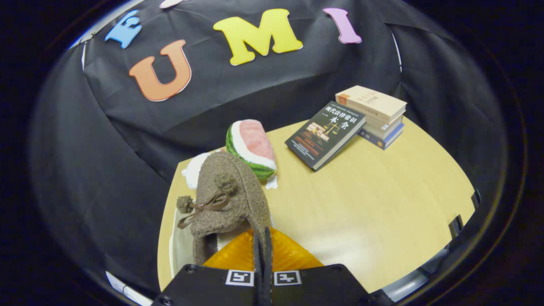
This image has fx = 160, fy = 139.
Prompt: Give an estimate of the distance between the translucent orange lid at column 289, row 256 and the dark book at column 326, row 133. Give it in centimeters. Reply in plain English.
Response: The dark book at column 326, row 133 lies at a distance from the translucent orange lid at column 289, row 256 of about 49.3 cm.

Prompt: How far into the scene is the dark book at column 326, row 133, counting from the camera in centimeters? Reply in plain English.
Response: From the lens, the dark book at column 326, row 133 is about 52.0 cm away.

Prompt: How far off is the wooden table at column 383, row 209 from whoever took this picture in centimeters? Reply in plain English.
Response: The distance between the lens and the wooden table at column 383, row 209 is 31.6 cm.

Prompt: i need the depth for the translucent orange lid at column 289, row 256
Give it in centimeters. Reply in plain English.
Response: The distance from the camera to the translucent orange lid at column 289, row 256 comes out to 8.6 cm.

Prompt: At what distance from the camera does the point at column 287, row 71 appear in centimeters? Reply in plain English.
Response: The range from the camera to the point at column 287, row 71 is 67.2 cm.

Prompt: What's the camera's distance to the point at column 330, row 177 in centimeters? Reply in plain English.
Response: The distance between the lens and the point at column 330, row 177 is 46.7 cm.

